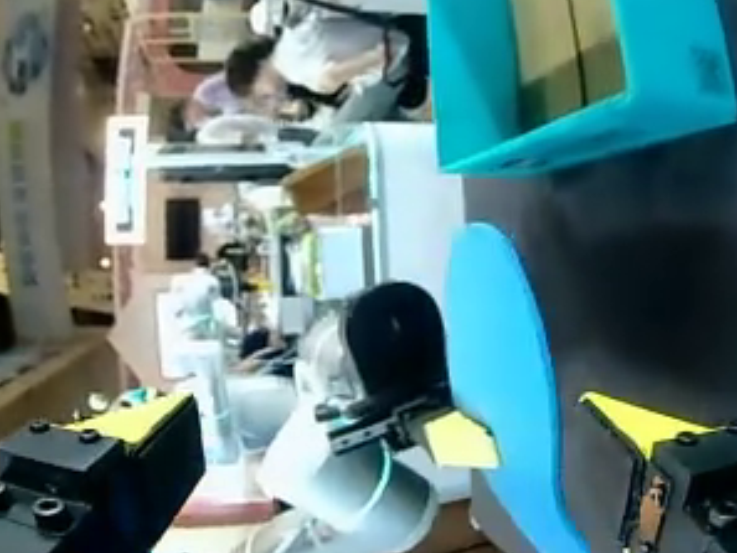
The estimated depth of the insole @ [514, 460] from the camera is 23cm.
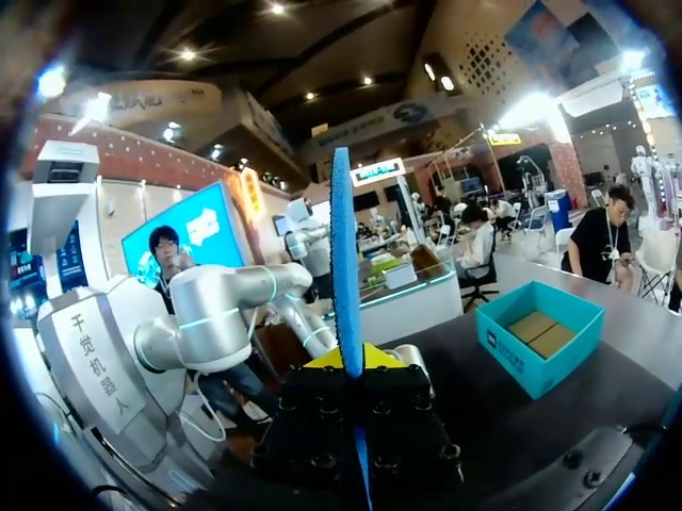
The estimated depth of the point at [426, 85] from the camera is 470cm.
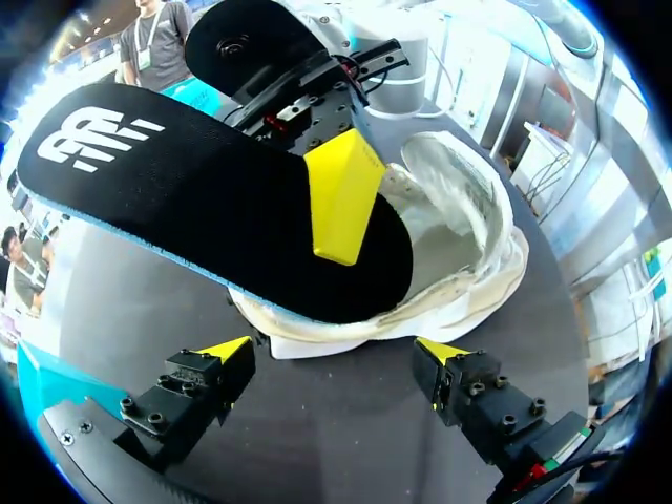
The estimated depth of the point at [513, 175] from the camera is 86cm.
